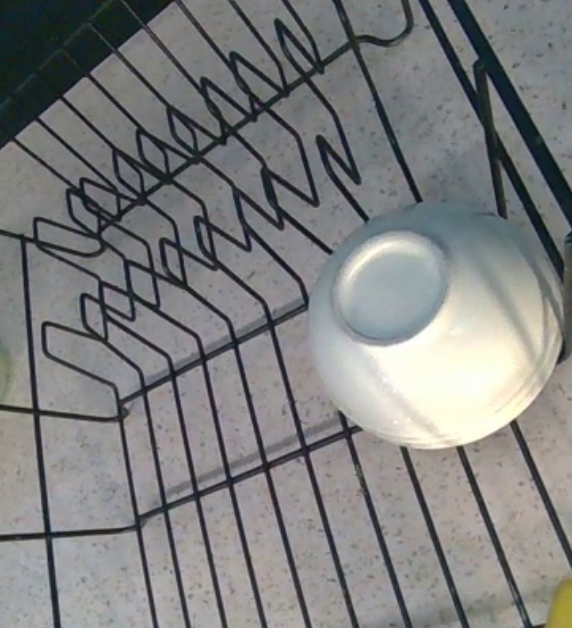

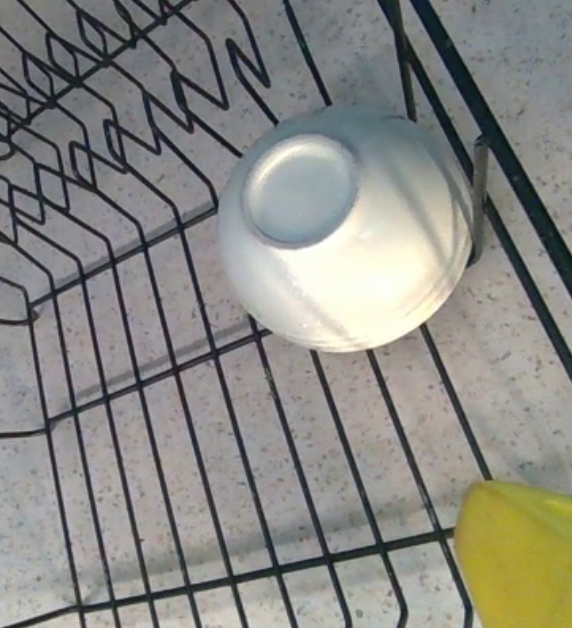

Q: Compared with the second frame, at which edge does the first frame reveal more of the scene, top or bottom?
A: top
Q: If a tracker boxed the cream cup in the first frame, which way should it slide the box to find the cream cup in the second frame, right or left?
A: left
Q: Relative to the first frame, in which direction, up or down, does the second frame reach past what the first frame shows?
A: down
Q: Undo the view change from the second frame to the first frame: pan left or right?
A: right
